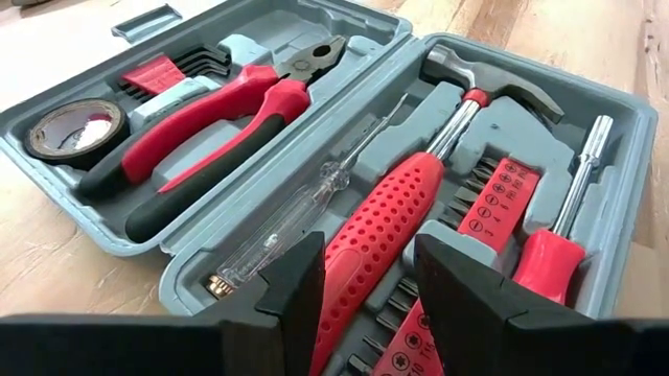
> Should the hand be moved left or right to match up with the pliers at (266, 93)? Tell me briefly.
For the pliers at (266, 93), it's left.
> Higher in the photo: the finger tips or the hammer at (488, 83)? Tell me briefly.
In the photo, the hammer at (488, 83) appears higher than the finger tips.
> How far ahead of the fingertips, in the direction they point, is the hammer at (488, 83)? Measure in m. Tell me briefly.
Close to 0.101 m.
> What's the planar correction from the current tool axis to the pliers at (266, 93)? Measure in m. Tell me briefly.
You'd move 0.047 m to the left and 0.043 m up.
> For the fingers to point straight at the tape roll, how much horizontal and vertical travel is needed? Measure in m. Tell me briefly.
Translate 0.135 m to the left and 0.028 m up.
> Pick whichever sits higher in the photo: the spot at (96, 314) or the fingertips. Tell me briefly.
In the photo, the fingertips appear higher than the spot at (96, 314).
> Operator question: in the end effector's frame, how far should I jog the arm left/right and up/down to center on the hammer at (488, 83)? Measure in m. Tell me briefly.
Go 0.074 m to the right and 0.048 m up.
